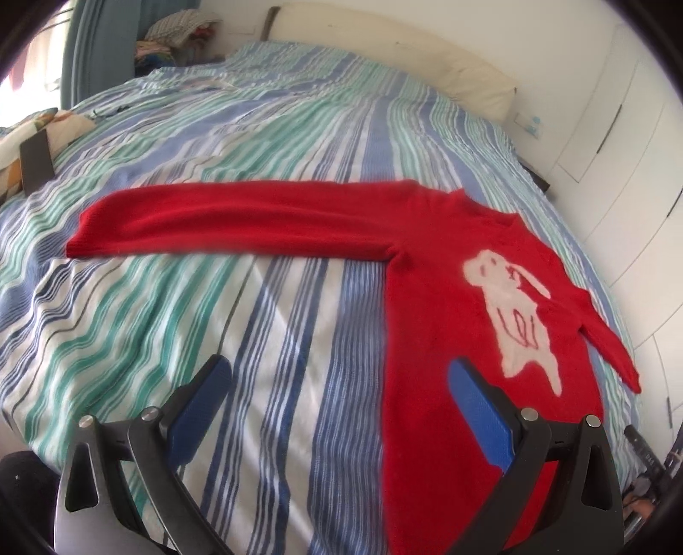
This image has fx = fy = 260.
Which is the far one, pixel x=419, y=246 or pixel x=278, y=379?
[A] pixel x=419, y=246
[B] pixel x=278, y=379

A

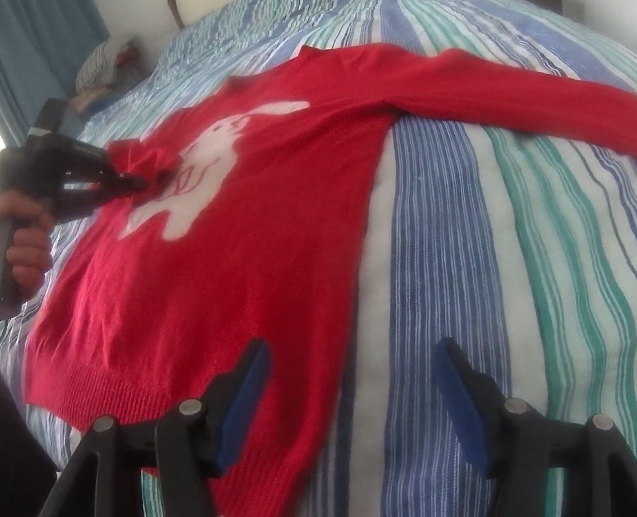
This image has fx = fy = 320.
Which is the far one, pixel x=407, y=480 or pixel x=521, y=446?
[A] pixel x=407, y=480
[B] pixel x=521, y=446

A

